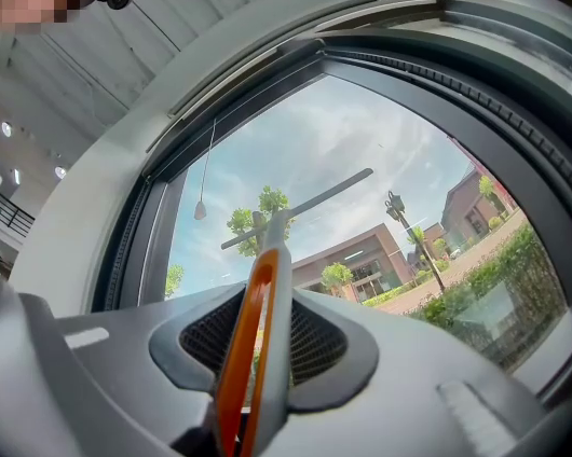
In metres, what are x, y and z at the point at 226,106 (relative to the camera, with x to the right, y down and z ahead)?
(-0.184, -0.385, 0.405)

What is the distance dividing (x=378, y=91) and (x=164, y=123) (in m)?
1.203

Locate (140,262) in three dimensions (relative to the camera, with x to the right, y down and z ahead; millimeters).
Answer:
(-443, 120, 394)

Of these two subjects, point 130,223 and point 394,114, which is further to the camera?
point 130,223

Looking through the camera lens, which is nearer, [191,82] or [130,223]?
[130,223]

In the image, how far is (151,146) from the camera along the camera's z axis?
557 mm

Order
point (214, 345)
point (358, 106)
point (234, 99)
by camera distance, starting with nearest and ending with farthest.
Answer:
point (214, 345) < point (358, 106) < point (234, 99)

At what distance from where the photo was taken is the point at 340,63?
11.28 inches

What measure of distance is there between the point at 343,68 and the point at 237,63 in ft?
2.944

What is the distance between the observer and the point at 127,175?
47.8 centimetres

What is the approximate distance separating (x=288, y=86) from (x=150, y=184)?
64.2 centimetres

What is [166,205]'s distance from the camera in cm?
54.6

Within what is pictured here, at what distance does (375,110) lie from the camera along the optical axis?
26.4 centimetres

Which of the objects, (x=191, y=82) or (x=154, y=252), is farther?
(x=191, y=82)

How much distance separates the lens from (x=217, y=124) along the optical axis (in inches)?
16.63

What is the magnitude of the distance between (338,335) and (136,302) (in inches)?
21.39

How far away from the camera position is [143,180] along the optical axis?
520mm

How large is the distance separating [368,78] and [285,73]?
0.251m

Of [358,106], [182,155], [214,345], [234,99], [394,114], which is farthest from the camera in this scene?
[182,155]

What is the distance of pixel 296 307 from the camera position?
9.0cm

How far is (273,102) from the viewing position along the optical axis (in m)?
0.434

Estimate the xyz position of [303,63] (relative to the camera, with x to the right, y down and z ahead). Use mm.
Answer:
(67, -484, 339)

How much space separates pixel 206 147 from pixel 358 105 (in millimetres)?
492
